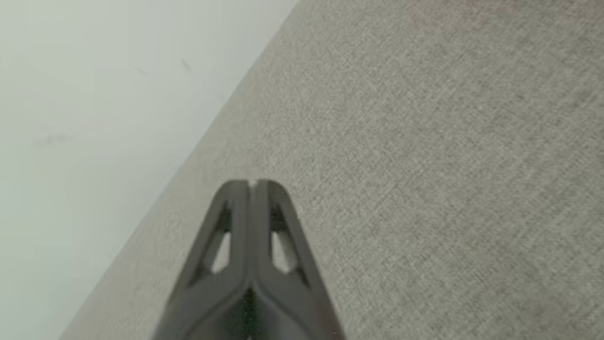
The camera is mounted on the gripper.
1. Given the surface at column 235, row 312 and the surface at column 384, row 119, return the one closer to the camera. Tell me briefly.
That's the surface at column 235, row 312.
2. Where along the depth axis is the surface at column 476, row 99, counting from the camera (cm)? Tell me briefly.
I'd say 21.8 cm.
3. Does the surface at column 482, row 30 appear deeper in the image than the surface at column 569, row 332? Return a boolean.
True
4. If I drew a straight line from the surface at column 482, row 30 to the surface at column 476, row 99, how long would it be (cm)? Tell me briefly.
Close to 3.2 cm.
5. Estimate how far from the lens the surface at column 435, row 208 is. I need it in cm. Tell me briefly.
Roughly 21.0 cm.
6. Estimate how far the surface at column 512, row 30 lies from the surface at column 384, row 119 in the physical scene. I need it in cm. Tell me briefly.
6.4 cm
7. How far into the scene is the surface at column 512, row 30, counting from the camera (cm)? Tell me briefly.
I'd estimate 21.8 cm.
